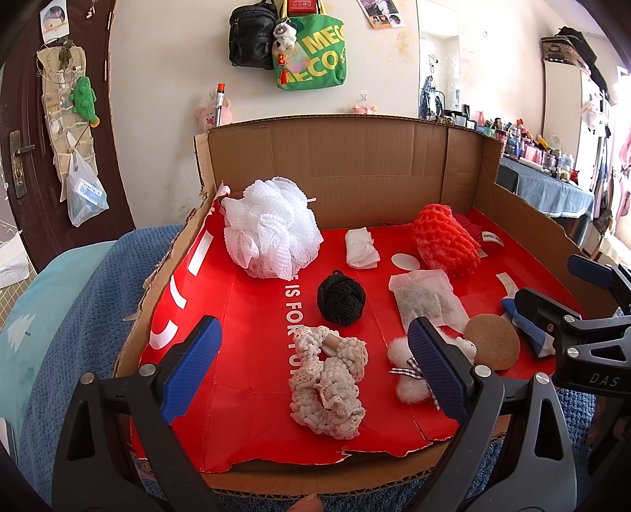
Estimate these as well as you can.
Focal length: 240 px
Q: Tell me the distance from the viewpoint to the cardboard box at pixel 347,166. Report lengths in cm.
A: 25.8
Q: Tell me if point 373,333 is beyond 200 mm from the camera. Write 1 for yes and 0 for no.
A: 0
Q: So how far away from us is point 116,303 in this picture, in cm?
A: 18.8
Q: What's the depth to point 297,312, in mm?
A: 189
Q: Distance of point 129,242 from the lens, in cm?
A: 29.0
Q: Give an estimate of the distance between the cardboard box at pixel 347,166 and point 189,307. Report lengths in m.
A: 0.212
